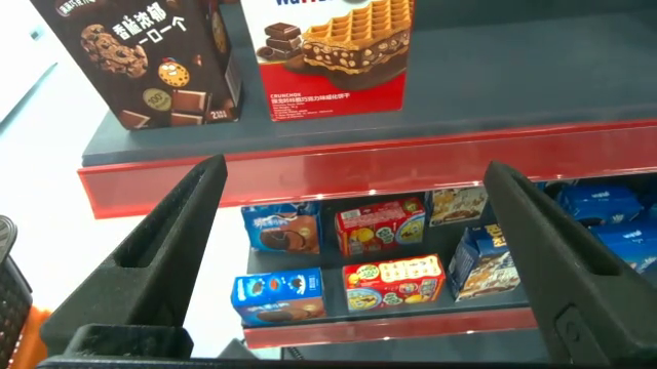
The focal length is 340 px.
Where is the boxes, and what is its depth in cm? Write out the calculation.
Location: (329, 51)
Edges: (257, 60), (408, 60)
Apparent size = 408 − 257 = 151 px
True size ≈ 8.5 cm
Depth = focal length × true size ÷ apparent size = 340 × 8.5 ÷ 151 = 19.1 cm
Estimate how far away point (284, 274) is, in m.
0.450
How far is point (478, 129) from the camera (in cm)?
20.1
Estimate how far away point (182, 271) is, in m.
0.091
